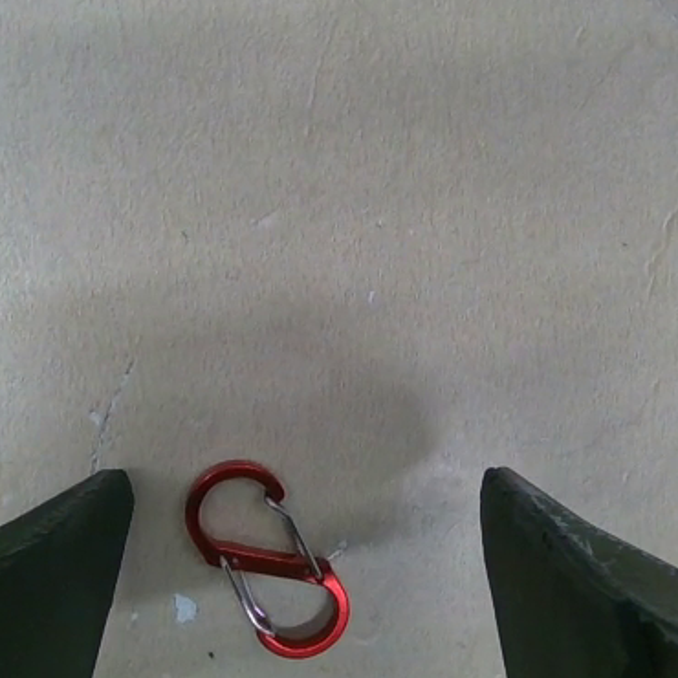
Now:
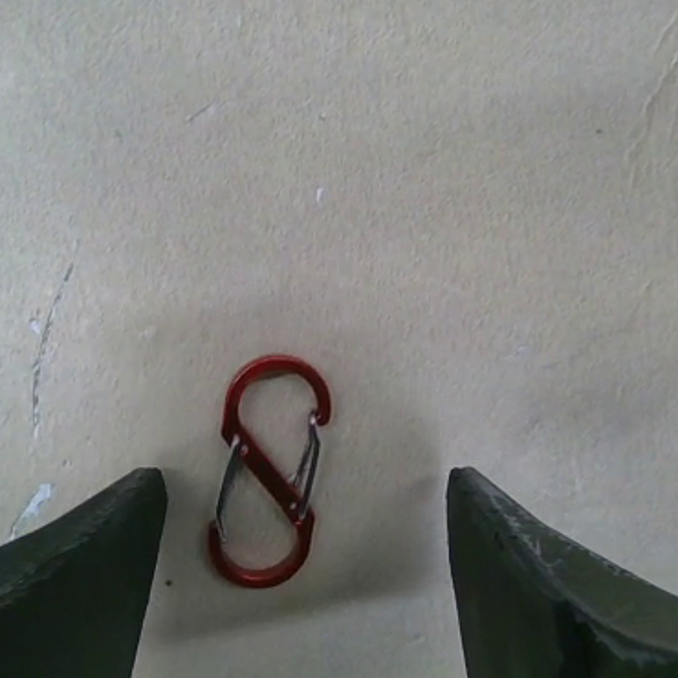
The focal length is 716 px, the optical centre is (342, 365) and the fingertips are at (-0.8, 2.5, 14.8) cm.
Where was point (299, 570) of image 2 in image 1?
[332, 640]
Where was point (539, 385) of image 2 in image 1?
[556, 471]
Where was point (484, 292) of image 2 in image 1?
[514, 388]
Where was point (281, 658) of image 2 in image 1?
out of view
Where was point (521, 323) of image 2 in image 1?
[544, 416]
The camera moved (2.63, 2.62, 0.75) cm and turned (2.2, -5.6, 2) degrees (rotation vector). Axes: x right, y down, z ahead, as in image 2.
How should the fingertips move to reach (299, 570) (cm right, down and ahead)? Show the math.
In image 1: (332, 640)
Lens distortion: small
Without the rotation = (332, 640) rotated by (-2.2, 5.6, -2) degrees = (413, 672)
Parallax in x = 413 - 299 = 114 px
Pixels from centre = 413 - 342 = 71 px
Depth = (focal length · move right - pixels from centre · move ahead) / parallax = (716 · 2.63 - 71 · 0.75) / 114 = (1883.08 - 53.25) / 114 = 1829.83 / 114 = 16.1 cm
Right of the camera = (x - centre x) · depth / focal length = (299 - 342) · 16.1 / 716 = -1.0 cm
Down from the camera = (y - centre y) · depth / focal length = (570 - 365) · 16.1 / 716 = 4.6 cm
From the fingertips = (right, down, depth) - fingertips = (-1.0, 4.6, 16.1) - (-0.8, 2.5, 14.8) = (-0.2, 2.1, 1.3) cm
If I closed now, would that point be between the fingertips? no
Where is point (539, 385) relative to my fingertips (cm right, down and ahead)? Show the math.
In image 1: (556, 471)
Lens distortion: small
Without the rotation = (556, 471) rotated by (-2.2, 5.6, -2) degrees = (641, 494)
Parallax in y = 494 - 385 = 109 px
Pixels from centre = 494 - 365 = 129 px
Depth = (focal length · move down - pixels from centre · move ahead) / parallax = (716 · 2.62 - 129 · 0.75) / 109 = (1875.92 - 96.75) / 109 = 1779.17 / 109 = 16.3 cm
Right of the camera = (x - centre x) · depth / focal length = (539 - 342) · 16.3 / 716 = 4.5 cm
Down from the camera = (y - centre y) · depth / focal length = (385 - 365) · 16.3 / 716 = 0.5 cm
From the fingertips = (right, down, depth) - fingertips = (4.5, 0.5, 16.3) - (-0.8, 2.5, 14.8) = (5.3, -2.0, 1.5) cm
If I closed now, would that point be between the fingertips? no
